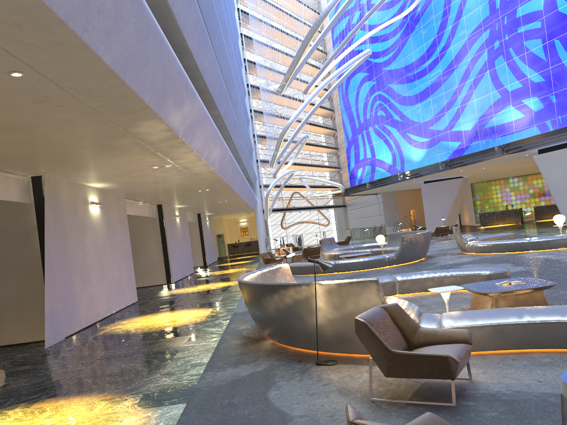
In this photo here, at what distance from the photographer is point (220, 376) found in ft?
19.5

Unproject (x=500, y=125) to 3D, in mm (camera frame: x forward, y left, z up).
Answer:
(28108, -12448, 5955)

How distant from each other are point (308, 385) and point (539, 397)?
2.17 meters

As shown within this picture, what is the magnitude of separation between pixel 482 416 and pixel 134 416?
3264mm

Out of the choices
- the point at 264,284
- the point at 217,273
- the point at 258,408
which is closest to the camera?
the point at 258,408

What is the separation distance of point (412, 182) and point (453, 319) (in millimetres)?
34973

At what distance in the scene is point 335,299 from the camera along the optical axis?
585 centimetres

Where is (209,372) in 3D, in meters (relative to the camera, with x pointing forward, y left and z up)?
(6.17, 0.94, -1.80)

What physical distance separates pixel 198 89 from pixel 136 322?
868cm

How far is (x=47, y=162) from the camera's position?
9077 millimetres

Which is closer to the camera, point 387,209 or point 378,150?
point 378,150

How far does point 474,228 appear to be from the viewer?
123 ft

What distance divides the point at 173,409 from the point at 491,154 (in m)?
27.2

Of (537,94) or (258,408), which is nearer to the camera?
(258,408)

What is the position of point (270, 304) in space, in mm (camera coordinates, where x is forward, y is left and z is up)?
(6612, 175, -1009)

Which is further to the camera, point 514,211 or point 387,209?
point 387,209

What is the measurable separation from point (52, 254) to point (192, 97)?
4.64 metres

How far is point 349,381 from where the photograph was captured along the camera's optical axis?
5167 mm

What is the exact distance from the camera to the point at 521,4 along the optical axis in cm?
2574

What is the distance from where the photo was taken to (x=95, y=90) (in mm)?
5403

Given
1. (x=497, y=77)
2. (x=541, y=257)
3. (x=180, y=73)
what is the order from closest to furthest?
(x=180, y=73) < (x=541, y=257) < (x=497, y=77)

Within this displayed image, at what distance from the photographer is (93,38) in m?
4.27

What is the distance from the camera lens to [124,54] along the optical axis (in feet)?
16.4
